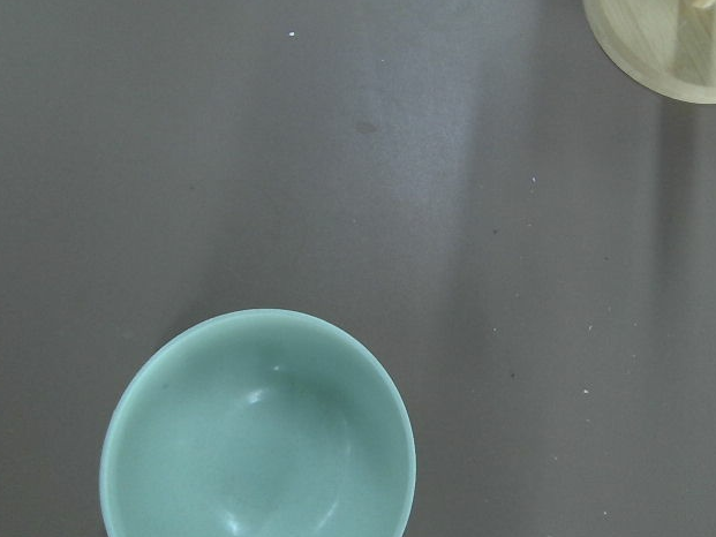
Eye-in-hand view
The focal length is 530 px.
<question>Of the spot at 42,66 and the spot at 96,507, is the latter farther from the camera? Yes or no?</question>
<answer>No.</answer>
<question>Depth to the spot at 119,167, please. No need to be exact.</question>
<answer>About 12 in.</answer>
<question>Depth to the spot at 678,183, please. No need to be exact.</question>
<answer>About 13 in.</answer>
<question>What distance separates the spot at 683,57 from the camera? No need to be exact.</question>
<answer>About 14 in.</answer>
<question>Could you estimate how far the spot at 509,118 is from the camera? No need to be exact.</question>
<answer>About 14 in.</answer>
